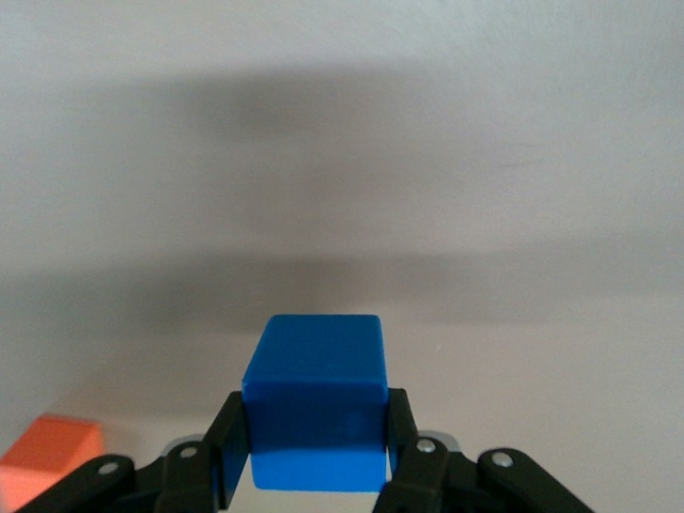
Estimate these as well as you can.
Measure the width of the blue block from the image. Answer in cm. Tell me briefly. -> The blue block measures 4.9 centimeters across.
Farther one, the blue block or the orange cube? Answer in a sentence. -> Of the pair the blue block and the orange cube, the one farther out is the orange cube.
